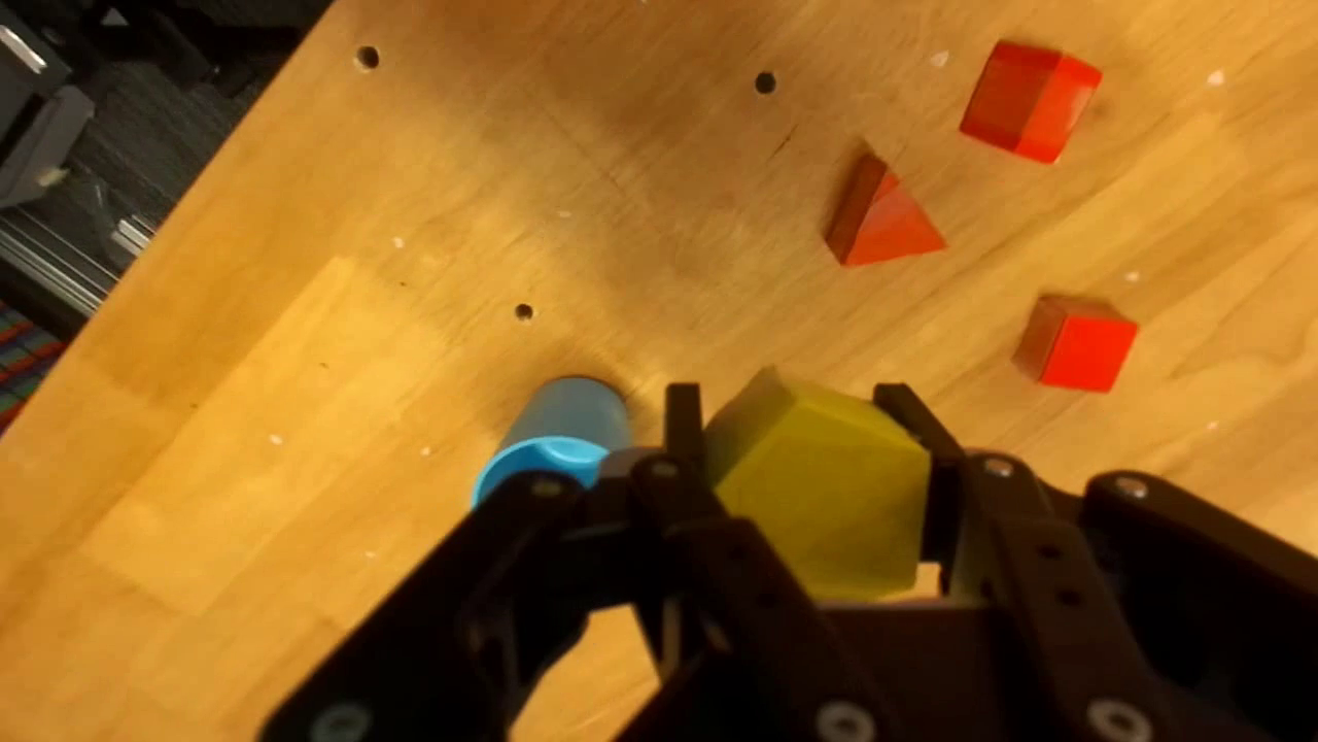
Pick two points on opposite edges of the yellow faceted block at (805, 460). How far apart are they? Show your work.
True size ≈ 4.6 cm
Endpoints: (739, 394), (916, 570)
Apparent size = √((916 − 739)² + (570 − 394)²) = 250 px
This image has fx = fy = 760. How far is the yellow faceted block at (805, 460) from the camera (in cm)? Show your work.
Distance from the camera = focal length × true size / apparent size = 760 × 4.6 / 250 = 14.0 cm
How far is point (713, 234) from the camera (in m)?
0.371
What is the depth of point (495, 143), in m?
0.353
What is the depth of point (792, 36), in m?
0.333
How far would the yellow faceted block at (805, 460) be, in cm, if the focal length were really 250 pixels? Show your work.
Distance from the camera = focal length × true size / apparent size = 250 × 4.6 / 250 = 4.6 cm
